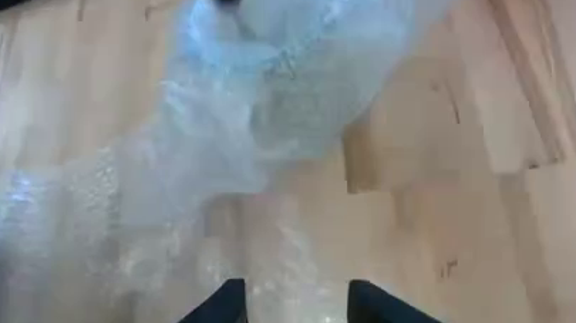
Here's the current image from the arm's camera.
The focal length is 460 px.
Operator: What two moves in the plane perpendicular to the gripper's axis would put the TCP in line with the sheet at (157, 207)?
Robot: It's 9.0 centimeters left and 5.2 centimeters down in the gripper's frame.
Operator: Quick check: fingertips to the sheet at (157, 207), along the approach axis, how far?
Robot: I'd say 24.0 centimeters.
